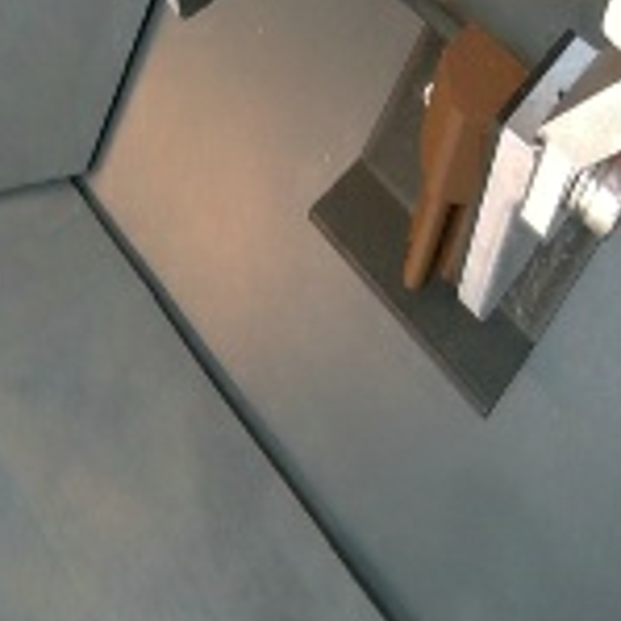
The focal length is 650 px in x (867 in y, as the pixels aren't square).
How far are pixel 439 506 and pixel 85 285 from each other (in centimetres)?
25.7

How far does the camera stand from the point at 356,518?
0.40 metres

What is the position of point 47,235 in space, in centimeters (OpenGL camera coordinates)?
(-18.8, 4.0, -45.9)

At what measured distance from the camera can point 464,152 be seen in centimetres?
25.6

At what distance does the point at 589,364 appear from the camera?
322 millimetres

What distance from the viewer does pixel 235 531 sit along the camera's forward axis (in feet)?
1.30

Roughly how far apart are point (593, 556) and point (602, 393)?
62 millimetres

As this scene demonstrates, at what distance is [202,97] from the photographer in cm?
41.6

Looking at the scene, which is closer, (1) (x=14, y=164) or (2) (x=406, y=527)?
(2) (x=406, y=527)

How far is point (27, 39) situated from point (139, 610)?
0.28m

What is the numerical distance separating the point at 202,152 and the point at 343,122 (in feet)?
0.34

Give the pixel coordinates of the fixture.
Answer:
(448, 285)

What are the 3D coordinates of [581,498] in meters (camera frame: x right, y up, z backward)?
(0.135, -0.069, -0.331)

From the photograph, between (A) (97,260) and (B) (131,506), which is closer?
(B) (131,506)

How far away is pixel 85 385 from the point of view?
42.2 cm

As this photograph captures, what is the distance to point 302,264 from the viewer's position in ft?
1.29

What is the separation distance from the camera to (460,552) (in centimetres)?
36.6

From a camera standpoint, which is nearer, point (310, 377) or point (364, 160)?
point (364, 160)
